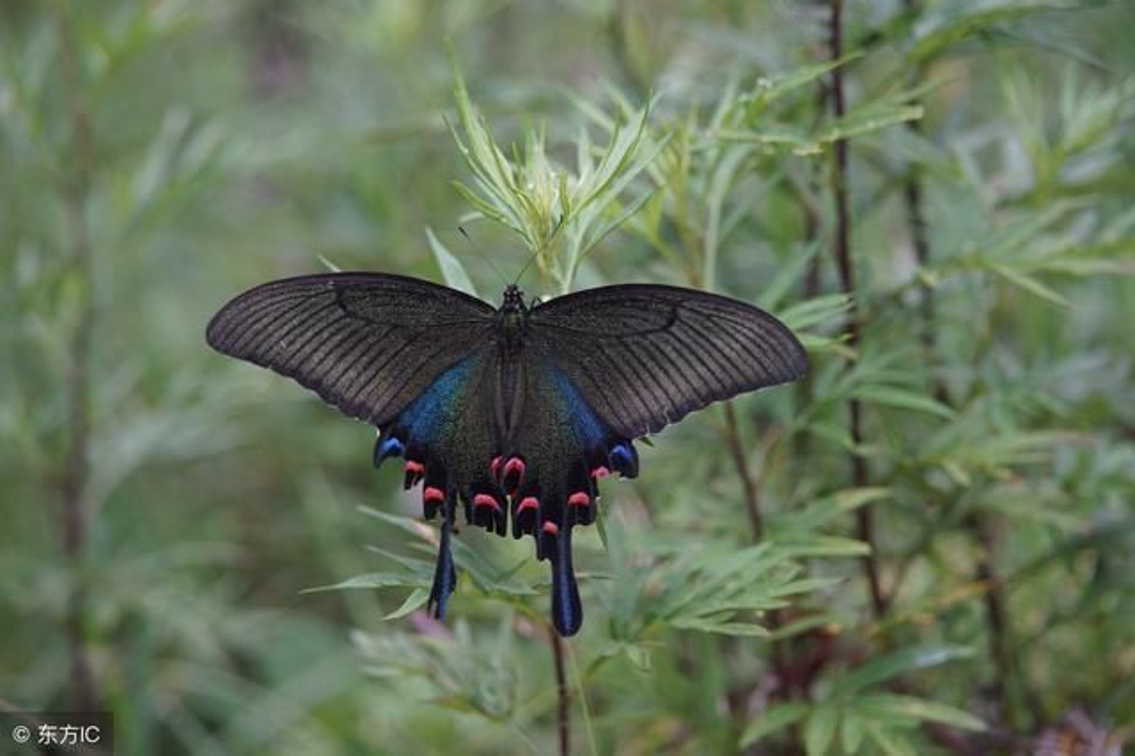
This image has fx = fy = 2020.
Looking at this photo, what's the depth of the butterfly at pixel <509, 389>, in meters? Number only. 0.350
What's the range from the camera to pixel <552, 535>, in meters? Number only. 0.337
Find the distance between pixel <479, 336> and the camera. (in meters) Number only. 0.359
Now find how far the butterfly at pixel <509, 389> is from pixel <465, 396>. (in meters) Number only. 0.010
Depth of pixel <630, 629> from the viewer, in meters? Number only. 0.355
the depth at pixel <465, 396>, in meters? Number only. 0.355
